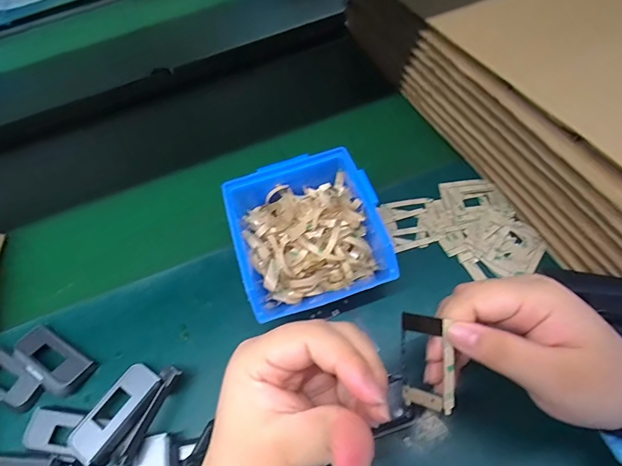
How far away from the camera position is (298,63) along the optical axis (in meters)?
0.720

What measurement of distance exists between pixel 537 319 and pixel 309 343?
126 millimetres

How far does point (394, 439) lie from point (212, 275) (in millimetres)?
214

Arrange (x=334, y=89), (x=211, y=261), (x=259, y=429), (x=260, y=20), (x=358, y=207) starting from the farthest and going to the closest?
(x=260, y=20) > (x=334, y=89) > (x=211, y=261) > (x=358, y=207) > (x=259, y=429)

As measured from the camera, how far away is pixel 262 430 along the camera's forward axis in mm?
186

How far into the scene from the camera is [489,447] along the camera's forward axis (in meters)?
0.281

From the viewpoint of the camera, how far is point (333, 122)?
579 millimetres

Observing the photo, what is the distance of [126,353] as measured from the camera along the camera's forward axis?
353mm

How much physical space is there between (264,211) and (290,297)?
9.1 centimetres

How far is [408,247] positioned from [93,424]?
0.306 metres

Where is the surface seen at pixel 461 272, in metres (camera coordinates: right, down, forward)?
(0.137, 0.036, 0.356)

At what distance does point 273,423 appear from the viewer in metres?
0.184

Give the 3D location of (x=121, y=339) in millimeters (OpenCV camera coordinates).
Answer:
(-175, 99, 361)

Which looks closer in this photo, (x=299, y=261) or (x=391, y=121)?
(x=299, y=261)

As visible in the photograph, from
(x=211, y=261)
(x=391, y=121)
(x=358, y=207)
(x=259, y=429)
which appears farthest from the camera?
(x=391, y=121)

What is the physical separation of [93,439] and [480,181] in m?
0.417

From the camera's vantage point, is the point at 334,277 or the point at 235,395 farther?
the point at 334,277

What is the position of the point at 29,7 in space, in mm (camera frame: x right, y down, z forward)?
(-559, -448, 775)

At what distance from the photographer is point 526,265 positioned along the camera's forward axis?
1.141 ft

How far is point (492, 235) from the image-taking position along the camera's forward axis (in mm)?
368

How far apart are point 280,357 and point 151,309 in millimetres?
226

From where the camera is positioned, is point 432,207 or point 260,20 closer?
point 432,207

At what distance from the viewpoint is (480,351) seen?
8.41 inches
